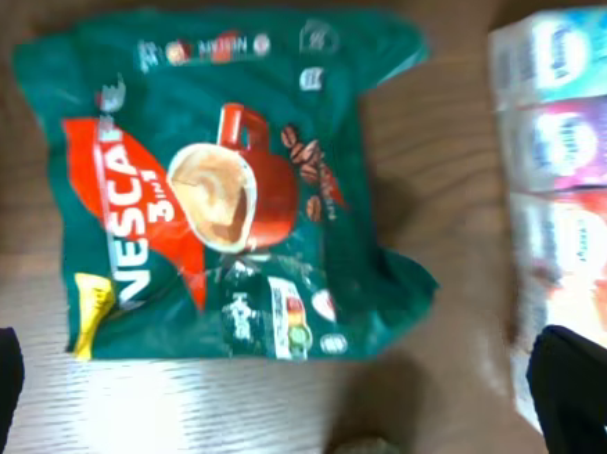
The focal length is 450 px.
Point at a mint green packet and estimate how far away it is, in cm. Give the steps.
Location: (227, 265)
Edge pixels: (221, 9), (229, 357)
Apparent size = √((229 - 221)² + (357 - 9)²) = 348 px
True size ≈ 17.7 cm
Distance from the camera = focal length · true size / apparent size = 450 · 17.7 / 348 = 22.9 cm
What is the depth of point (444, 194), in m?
0.313
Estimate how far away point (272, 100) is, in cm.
21.2
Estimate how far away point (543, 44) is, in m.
0.252
